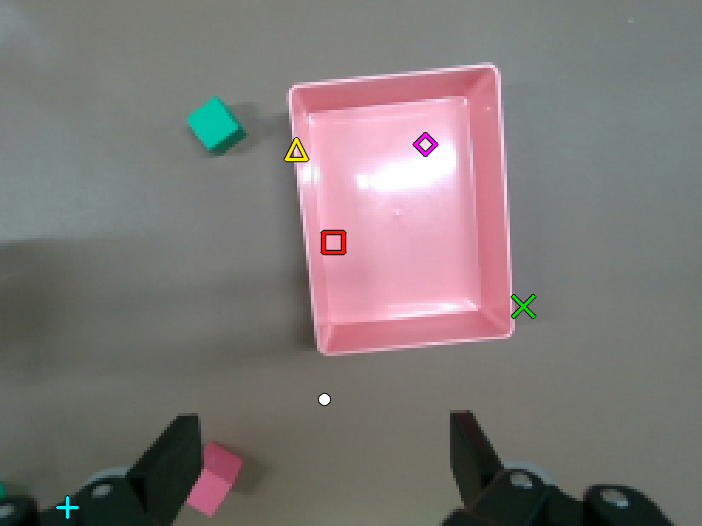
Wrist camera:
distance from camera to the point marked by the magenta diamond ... 58 cm.
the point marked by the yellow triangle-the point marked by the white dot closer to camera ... The point marked by the yellow triangle.
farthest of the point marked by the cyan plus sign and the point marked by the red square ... The point marked by the red square.
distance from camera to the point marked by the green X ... 61 cm.
